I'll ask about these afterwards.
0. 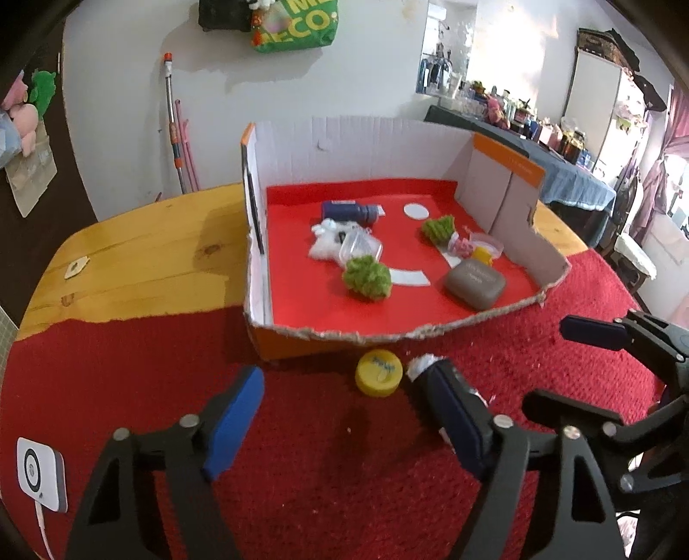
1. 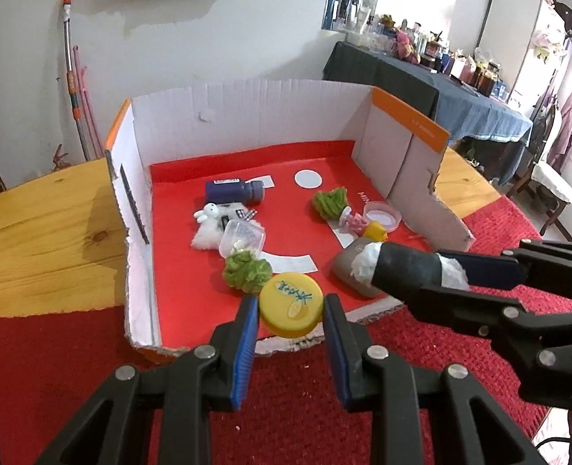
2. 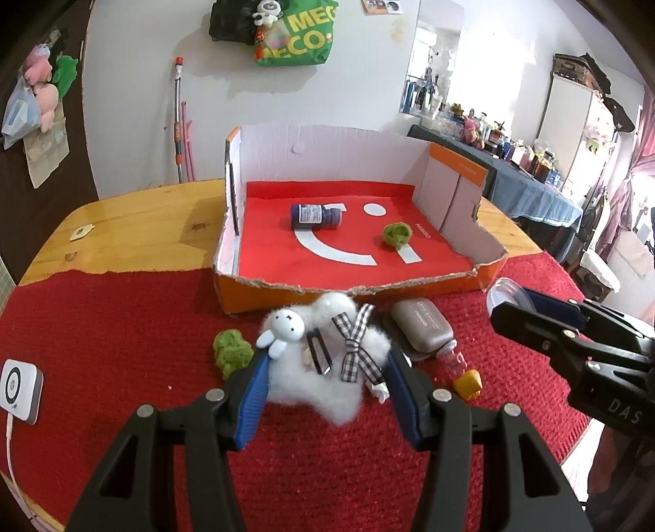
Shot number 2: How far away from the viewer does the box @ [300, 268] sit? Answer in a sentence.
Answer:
In camera coordinates, the box @ [300, 268] has a depth of 23.3 centimeters.
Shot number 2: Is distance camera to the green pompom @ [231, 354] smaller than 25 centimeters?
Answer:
Yep
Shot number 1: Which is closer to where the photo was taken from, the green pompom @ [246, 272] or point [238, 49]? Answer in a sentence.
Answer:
Looking at the green pompom @ [246, 272] and point [238, 49], the camera sits closer to the green pompom @ [246, 272].
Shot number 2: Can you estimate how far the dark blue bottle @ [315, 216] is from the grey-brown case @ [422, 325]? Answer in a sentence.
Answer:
The distance from the grey-brown case @ [422, 325] to the dark blue bottle @ [315, 216] is 16.6 centimeters.
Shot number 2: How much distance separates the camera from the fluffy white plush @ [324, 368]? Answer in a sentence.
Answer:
The fluffy white plush @ [324, 368] has a depth from the camera of 10.3 centimeters.
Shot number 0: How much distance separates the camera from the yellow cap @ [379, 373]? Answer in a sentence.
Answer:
The camera is separated from the yellow cap @ [379, 373] by 15.7 centimeters.
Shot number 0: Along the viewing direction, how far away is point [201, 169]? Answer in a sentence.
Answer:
The distance from the camera to point [201, 169] is 99.9 centimeters.
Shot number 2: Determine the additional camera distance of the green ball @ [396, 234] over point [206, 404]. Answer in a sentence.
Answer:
The depth of the green ball @ [396, 234] exceeds that of point [206, 404] by 19.1 centimeters.
